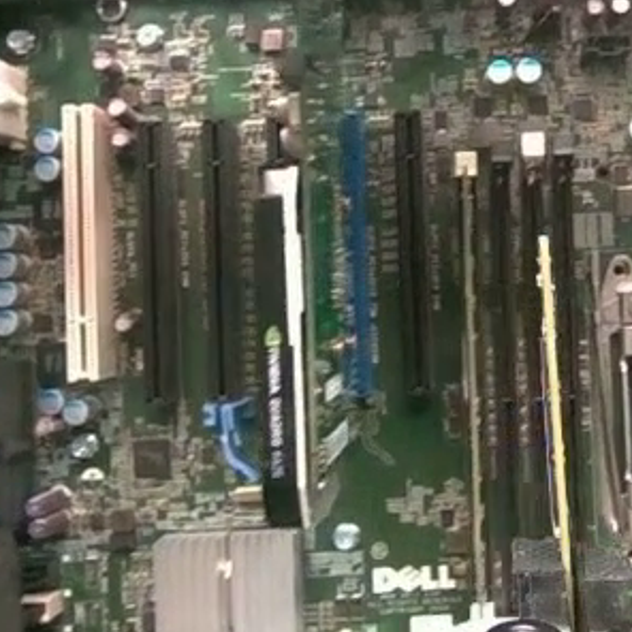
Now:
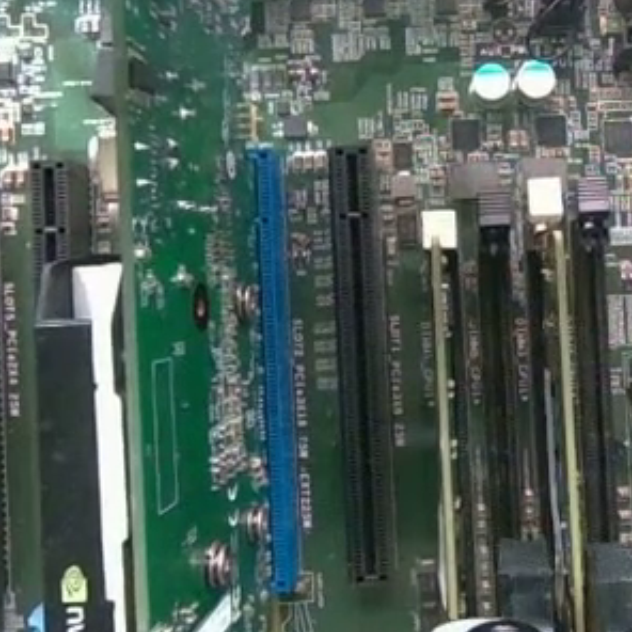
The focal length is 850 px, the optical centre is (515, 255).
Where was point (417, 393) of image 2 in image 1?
[448, 276]
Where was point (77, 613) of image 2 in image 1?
[276, 353]
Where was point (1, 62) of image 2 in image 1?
[178, 55]
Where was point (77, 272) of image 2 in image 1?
[270, 171]
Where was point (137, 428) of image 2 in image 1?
[308, 252]
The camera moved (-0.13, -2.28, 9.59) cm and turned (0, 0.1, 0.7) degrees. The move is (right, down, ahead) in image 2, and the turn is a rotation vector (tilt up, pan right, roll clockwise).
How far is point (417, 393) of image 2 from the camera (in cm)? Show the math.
Same point in image 1: (448, 276)
Lens distortion: small
Without the rotation = (448, 276) rotated by (0, -0.1, -0.7) degrees = (447, 277)
Shift in y = 277 - 393 = -116 px
Pixels from centre = 277 - 255 = 22 px
Depth = (focal length * move down - pixels from centre * move ahead) / shift = (850 * (-2.28) - 22 * 9.59) / (-116) = (-1938 - 210.98) / (-116) = -2148.98 / (-116) = 18.5 cm
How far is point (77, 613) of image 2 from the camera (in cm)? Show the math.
Same point in image 1: (276, 353)
Lens distortion: small
Without the rotation = (276, 353) rotated by (0, -0.1, -0.7) degrees = (276, 356)
Shift in y = 356 - 613 = -257 px
Pixels from centre = 356 - 255 = 101 px
Depth = (focal length * move down - pixels from centre * move ahead) / shift = (850 * (-2.28) - 101 * 9.59) / (-257) = (-1938 - 968.59) / (-257) = -2906.59 / (-257) = 11.3 cm
